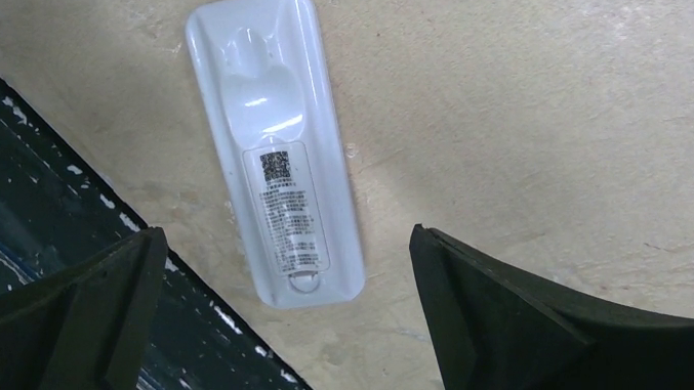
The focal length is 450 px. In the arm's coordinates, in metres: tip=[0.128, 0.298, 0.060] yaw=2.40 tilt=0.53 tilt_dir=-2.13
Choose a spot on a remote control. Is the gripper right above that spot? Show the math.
Remote control: pixel (277, 165)
Spot straight below the gripper: (295, 199)
Offset right in the picture ~ -0.007 m
Offset up in the picture ~ 0.014 m
Picture right, in the arm's axes = (cos(yaw), sin(yaw)) = (cos(2.40), sin(2.40)) = (-0.737, 0.675)
Picture up, in the arm's axes = (-sin(yaw), cos(yaw)) = (-0.675, -0.737)
Move = offset right * picture right + offset up * picture up = -0.007 * (-0.737, 0.675) + 0.014 * (-0.675, -0.737) = (-0.004, -0.015) m
Target = tip + move = (0.128, 0.298) + (-0.004, -0.015) = (0.124, 0.283) m
Distance to move = sqrt((-0.004)**2 + (-0.015)**2) = 0.016 m
Lined up (within 0.02 m)? 0.016 < 0.02, so yes
